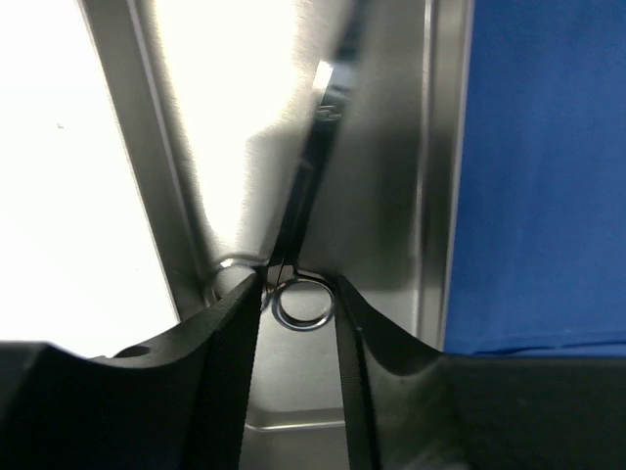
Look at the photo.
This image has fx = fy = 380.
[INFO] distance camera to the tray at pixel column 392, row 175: 0.133 meters
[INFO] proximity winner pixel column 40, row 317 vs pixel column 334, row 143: pixel column 334, row 143
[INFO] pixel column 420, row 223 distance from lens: 0.142 meters
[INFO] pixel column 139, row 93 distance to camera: 0.117 meters
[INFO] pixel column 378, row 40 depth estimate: 0.114 meters
